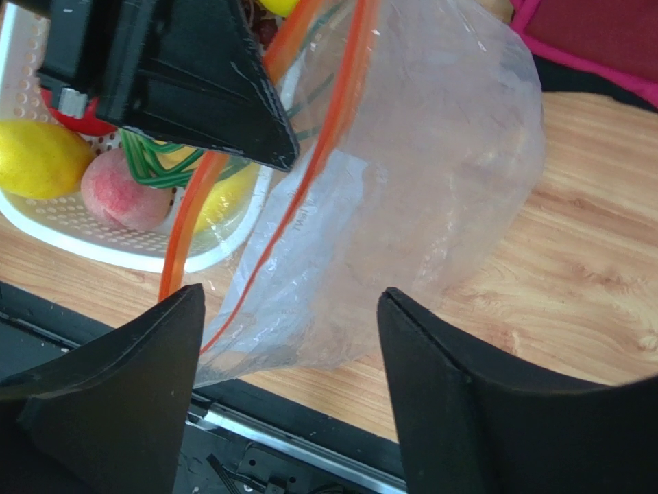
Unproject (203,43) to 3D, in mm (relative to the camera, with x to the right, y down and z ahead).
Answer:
(-47, -76, 161)

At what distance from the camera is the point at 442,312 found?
407 millimetres

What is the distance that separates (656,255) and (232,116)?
389 mm

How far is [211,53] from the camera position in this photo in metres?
0.164

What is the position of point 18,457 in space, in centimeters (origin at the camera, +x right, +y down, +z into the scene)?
(-4.0, 2.7, 5.3)

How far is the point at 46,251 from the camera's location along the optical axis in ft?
1.387

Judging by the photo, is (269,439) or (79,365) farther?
(269,439)

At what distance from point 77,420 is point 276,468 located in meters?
0.392

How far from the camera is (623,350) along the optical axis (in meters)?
0.401

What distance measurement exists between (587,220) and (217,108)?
0.350 metres

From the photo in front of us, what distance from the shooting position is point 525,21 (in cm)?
36.3

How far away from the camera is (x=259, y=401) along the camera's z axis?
1.400 ft

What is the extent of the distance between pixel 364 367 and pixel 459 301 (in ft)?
0.341

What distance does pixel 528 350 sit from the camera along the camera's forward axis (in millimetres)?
404

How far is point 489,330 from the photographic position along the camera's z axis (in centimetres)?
40.5

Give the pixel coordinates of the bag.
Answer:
(434, 155)

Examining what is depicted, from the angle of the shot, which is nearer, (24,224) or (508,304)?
(24,224)

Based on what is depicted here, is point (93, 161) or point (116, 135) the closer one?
point (93, 161)
